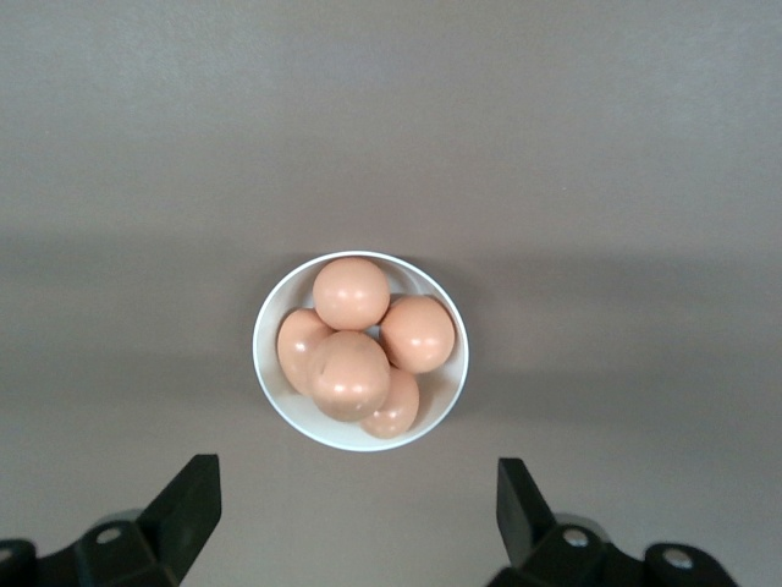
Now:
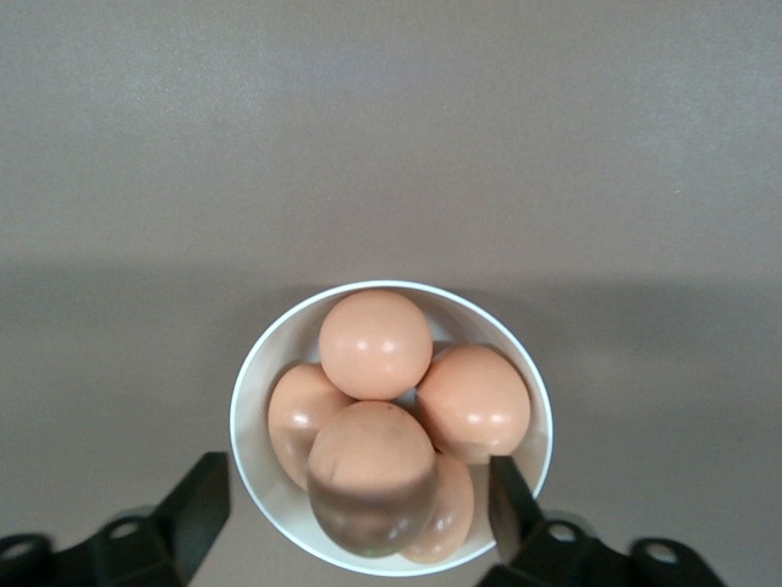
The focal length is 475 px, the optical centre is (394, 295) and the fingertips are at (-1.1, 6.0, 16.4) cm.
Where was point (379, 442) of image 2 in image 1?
[351, 352]
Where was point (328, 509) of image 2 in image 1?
[318, 393]
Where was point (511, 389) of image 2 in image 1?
[440, 323]
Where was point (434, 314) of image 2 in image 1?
[392, 275]
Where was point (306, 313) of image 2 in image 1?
[302, 274]
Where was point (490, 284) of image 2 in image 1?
[434, 253]
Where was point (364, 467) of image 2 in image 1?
[341, 367]
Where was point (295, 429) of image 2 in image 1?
[296, 353]
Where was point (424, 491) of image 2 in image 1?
[380, 384]
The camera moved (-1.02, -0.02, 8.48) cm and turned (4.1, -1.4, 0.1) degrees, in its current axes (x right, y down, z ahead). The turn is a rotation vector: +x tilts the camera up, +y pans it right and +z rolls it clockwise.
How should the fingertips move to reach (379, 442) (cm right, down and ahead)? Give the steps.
In image 1: (351, 352)
Lens distortion: small
Corrected for the turn = (351, 352) rotated by (-4.1, 1.4, -0.1) degrees = (362, 387)
Shift in y = 387 − 442 = -55 px
Pixels from centre = 387 − 295 = 92 px
Depth = (focal length × move down − pixels from centre × move ahead) ÷ shift = (475 × (-0.02) − 92 × 8.48) ÷ (-55) = (-9.5 − 780.16) ÷ (-55) = -789.66 ÷ (-55) = 14.4 cm
Right of the camera = (x − centre x) × depth ÷ focal length = (379 − 394) × 14.4 ÷ 475 = -0.5 cm
Down from the camera = (y − centre y) × depth ÷ focal length = (442 − 295) × 14.4 ÷ 475 = 4.5 cm
From the fingertips = (right, down, depth) − fingertips = (-0.5, 4.5, 14.4) − (-1.1, 6.0, 16.4) = (0.6, -1.5, -2.0) cm
Would closing now pinch that exact spot? maybe
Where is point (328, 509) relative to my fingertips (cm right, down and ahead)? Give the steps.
In image 1: (318, 393)
Lens distortion: small
Corrected for the turn = (318, 393) rotated by (-4.1, 1.4, -0.1) degrees = (329, 429)
Shift in y = 429 − 509 = -80 px
Pixels from centre = 429 − 295 = 134 px
Depth = (focal length × move down − pixels from centre × move ahead) ÷ shift = (475 × (-0.02) − 134 × 8.48) ÷ (-80) = (-9.5 − 1136.32) ÷ (-80) = -1145.82 ÷ (-80) = 14.3 cm
Right of the camera = (x − centre x) × depth ÷ focal length = (328 − 394) × 14.3 ÷ 475 = -2.0 cm
Down from the camera = (y − centre y) × depth ÷ focal length = (509 − 295) × 14.3 ÷ 475 = 6.4 cm
From the fingertips = (right, down, depth) − fingertips = (-2.0, 6.4, 14.3) − (-1.1, 6.0, 16.4) = (-0.9, 0.4, -2.1) cm
Would closing now pinch that exact spot? yes
